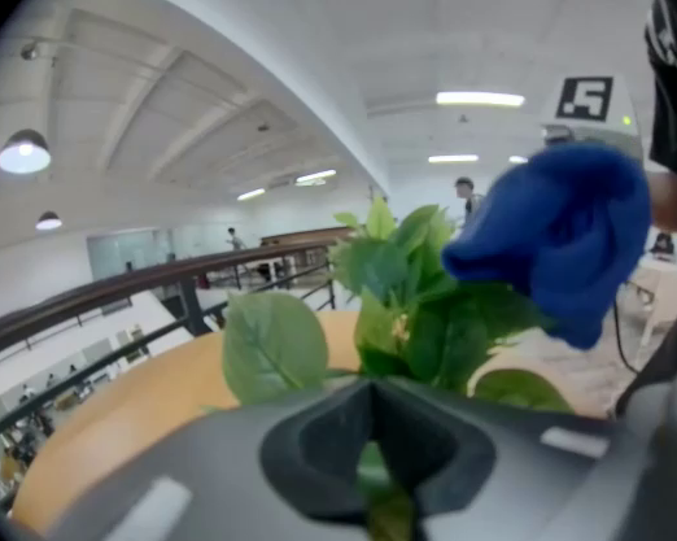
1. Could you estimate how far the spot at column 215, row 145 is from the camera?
3.22 m
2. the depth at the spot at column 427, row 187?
4.16 m
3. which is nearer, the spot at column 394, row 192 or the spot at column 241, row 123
the spot at column 241, row 123
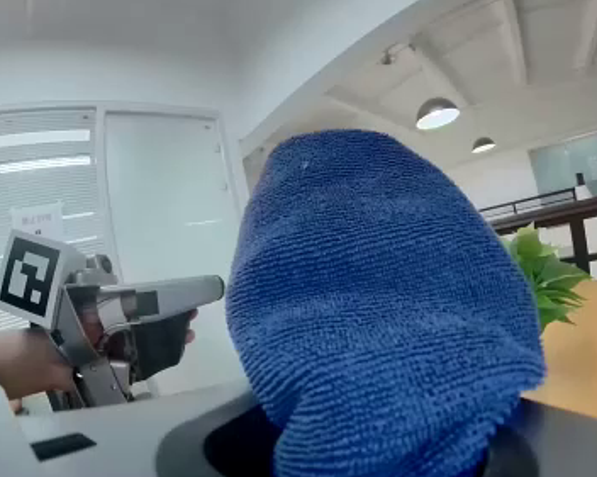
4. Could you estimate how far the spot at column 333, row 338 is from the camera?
0.06 m
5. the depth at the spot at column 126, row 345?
0.21 m
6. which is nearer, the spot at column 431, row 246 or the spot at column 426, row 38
the spot at column 431, row 246
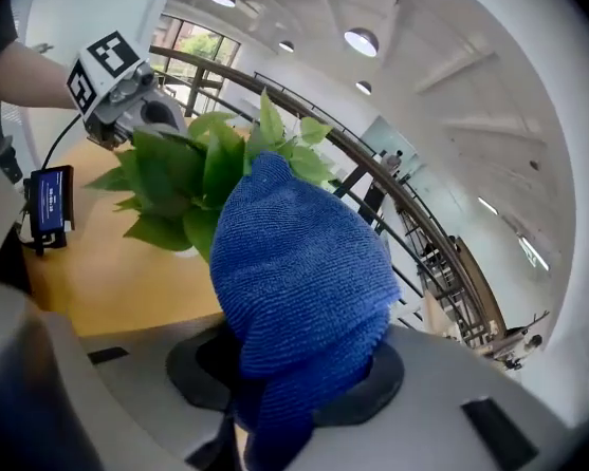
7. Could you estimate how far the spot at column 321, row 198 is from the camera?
0.09 m
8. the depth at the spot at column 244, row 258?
0.07 m
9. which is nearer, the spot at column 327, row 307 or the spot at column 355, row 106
the spot at column 327, row 307
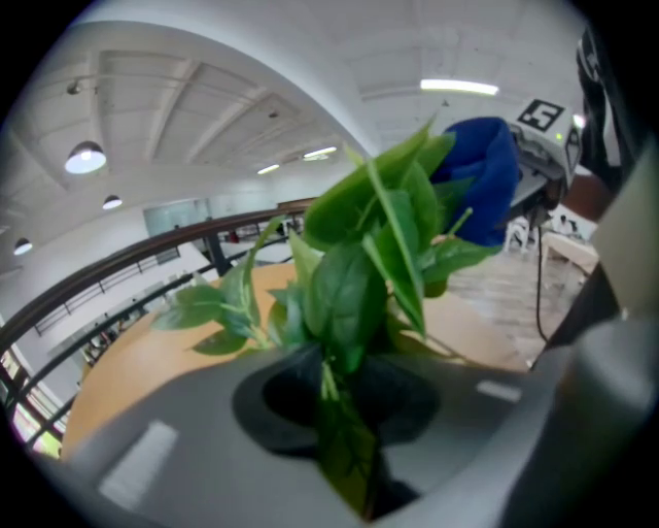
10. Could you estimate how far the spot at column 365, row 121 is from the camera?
2.46 m
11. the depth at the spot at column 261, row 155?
4.12 m
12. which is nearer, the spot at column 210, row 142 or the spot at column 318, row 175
the spot at column 210, row 142
